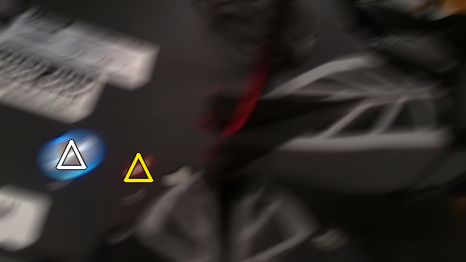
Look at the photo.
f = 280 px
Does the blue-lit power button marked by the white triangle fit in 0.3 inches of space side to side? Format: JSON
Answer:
{"value": false}
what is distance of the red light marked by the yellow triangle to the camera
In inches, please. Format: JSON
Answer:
{"value_in": 4}
